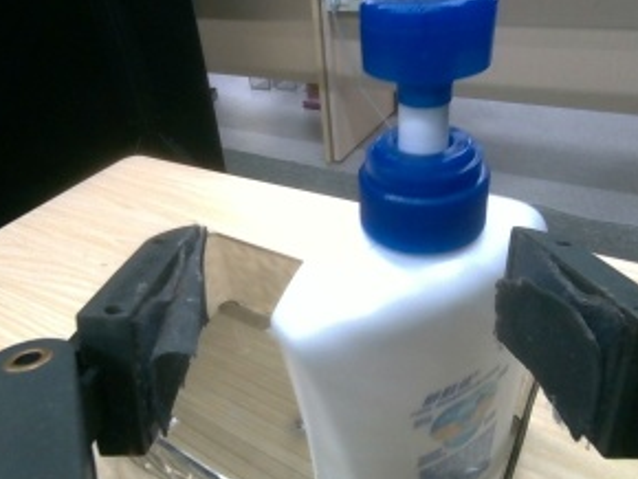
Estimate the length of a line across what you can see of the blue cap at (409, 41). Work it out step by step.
Real size ≈ 3.0 cm
Edges: (361, 41), (491, 41)
Size in the image = 491 − 361 = 130 px
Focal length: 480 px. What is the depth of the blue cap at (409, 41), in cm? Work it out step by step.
Distance from the camera = focal length × real size ÷ size in the image = 480 × 3.0 ÷ 130 = 11.1 cm
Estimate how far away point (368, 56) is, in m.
0.12
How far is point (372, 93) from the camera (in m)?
2.01
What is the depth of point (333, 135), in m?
1.83
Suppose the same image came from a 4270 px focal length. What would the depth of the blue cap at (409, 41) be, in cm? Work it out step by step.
Distance from the camera = focal length × real size ÷ size in the image = 4270 × 3.0 ÷ 130 = 98.5 cm
